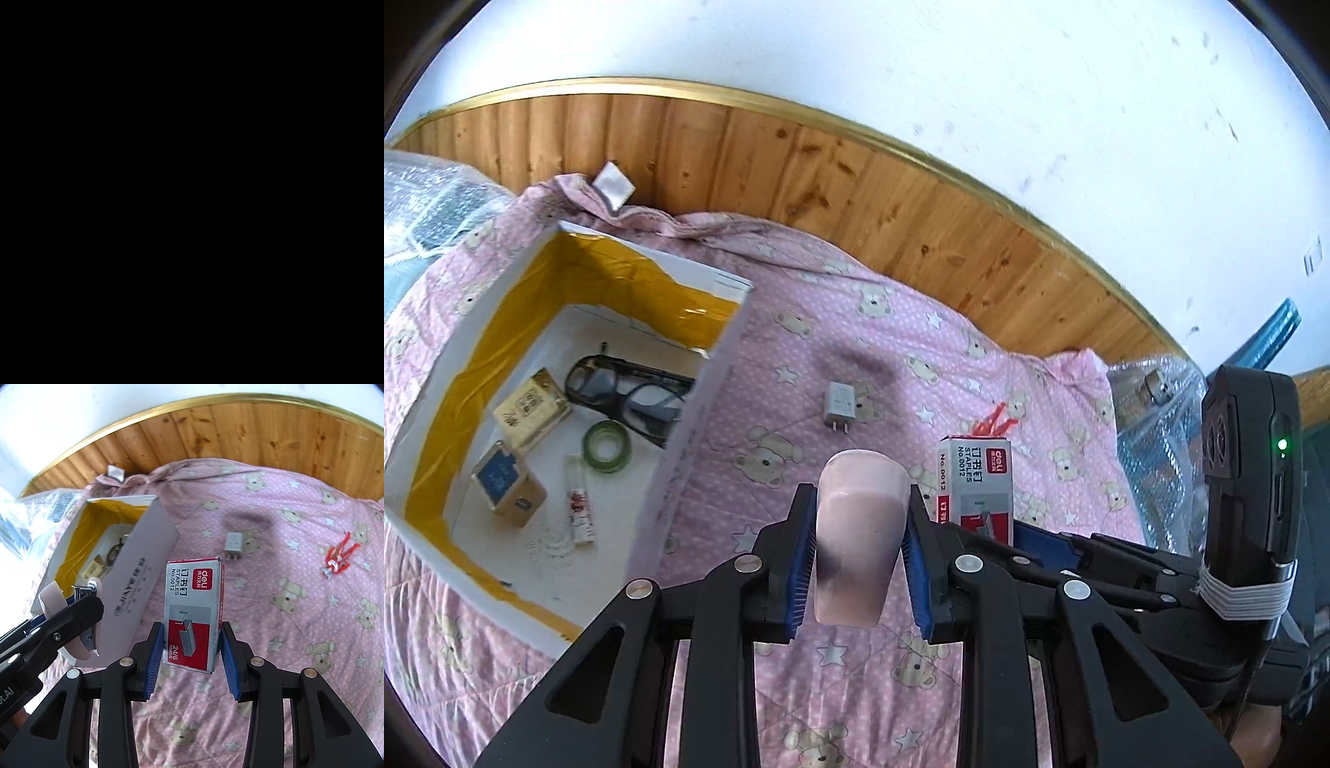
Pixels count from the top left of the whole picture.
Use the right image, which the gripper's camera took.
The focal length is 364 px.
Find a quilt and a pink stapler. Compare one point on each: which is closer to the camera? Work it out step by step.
Quilt: at (975, 367), depth ~ 54.7 cm
Pink stapler: at (858, 538), depth ~ 9.1 cm
Compare the depths: 9.1 < 54.7
Answer: pink stapler
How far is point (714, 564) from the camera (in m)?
0.267
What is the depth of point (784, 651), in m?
0.246
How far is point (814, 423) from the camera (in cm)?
38.4
